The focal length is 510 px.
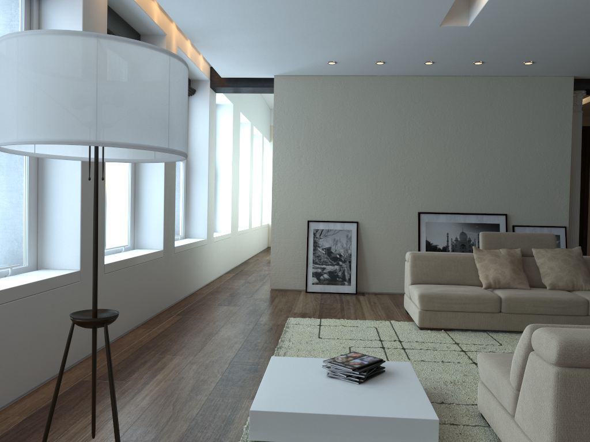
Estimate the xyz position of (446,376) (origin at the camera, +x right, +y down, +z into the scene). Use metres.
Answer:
(1.05, 1.08, 3.55)

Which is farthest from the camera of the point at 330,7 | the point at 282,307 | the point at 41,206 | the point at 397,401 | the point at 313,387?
the point at 282,307

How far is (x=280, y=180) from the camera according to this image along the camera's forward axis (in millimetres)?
7135

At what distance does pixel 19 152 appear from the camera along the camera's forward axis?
2064 mm

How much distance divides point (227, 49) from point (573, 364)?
5124mm

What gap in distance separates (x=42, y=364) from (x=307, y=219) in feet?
14.3

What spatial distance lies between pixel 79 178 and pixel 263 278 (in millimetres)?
4877

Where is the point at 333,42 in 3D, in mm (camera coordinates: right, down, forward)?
(429, -1972, 5633)

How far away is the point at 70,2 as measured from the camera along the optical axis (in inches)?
145

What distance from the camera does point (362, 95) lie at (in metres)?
7.02

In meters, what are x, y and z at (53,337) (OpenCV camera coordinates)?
(-1.60, 0.77, 3.39)

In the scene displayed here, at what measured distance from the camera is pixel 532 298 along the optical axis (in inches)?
188

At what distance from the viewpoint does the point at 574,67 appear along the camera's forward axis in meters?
6.42

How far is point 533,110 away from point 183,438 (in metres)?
6.27

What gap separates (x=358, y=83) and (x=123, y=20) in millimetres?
3238

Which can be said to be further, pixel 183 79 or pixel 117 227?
pixel 117 227

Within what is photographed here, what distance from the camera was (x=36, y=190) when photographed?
371 cm

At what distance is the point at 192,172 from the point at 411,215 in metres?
3.22

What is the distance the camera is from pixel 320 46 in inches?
228

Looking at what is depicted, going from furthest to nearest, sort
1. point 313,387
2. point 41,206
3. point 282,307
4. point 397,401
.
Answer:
point 282,307
point 41,206
point 313,387
point 397,401

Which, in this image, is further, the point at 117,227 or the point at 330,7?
the point at 117,227

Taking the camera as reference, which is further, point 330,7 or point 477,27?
point 477,27

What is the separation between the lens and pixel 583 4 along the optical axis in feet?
14.7
